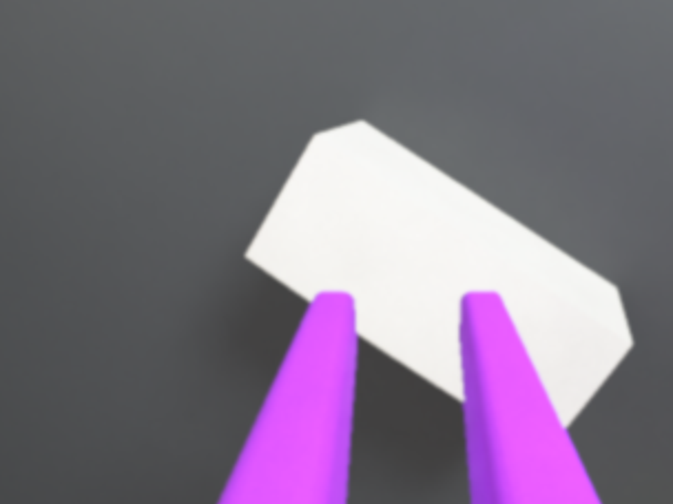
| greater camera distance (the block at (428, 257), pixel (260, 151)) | pixel (260, 151) |
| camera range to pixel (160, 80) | 20 cm |
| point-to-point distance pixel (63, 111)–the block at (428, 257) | 12 cm |
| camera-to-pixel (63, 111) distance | 21 cm |
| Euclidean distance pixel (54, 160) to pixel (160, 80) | 5 cm |
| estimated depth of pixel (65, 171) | 21 cm |
